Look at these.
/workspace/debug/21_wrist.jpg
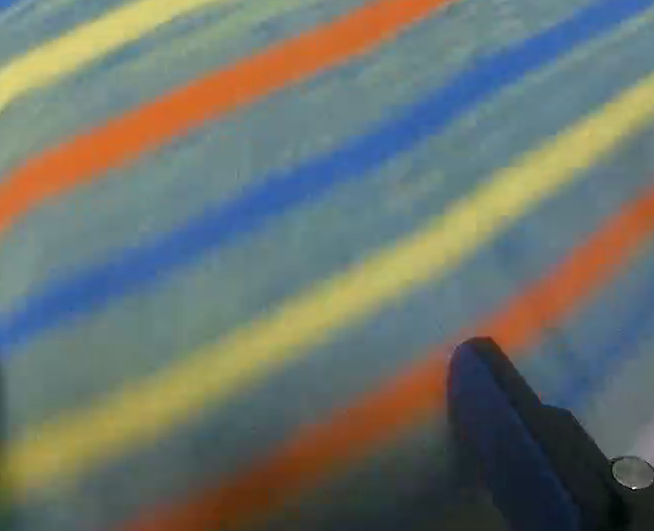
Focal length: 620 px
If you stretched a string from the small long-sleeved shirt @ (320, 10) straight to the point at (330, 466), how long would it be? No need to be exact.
~11 cm

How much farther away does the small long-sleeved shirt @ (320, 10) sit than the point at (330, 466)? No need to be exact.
~3 cm

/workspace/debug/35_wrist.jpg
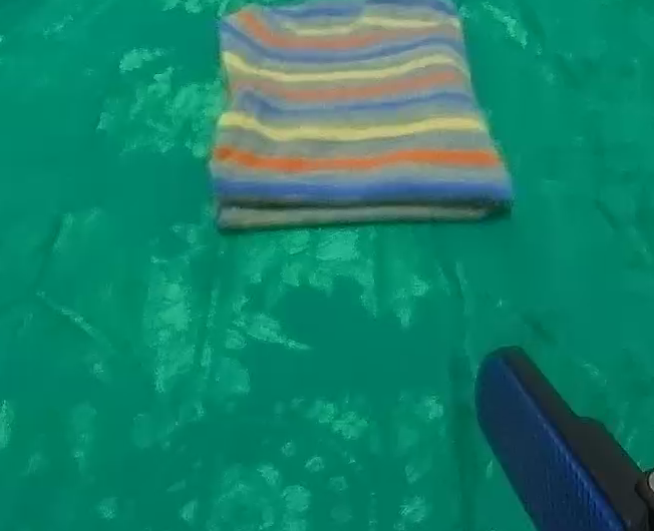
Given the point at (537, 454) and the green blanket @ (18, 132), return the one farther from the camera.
the green blanket @ (18, 132)

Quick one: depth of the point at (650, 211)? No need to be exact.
~37 cm

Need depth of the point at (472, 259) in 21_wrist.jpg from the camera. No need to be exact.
~14 cm

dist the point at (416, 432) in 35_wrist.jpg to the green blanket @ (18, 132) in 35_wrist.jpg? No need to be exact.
~35 cm

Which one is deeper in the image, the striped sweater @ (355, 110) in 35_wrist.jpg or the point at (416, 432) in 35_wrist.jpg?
the striped sweater @ (355, 110) in 35_wrist.jpg

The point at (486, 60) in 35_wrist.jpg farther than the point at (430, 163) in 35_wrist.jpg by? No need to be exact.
~9 cm

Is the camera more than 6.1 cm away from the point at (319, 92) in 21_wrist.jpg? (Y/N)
Y

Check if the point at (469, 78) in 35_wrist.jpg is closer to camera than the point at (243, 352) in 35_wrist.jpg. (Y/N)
N

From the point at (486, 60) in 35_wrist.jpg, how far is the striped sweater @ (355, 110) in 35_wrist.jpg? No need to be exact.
~14 cm

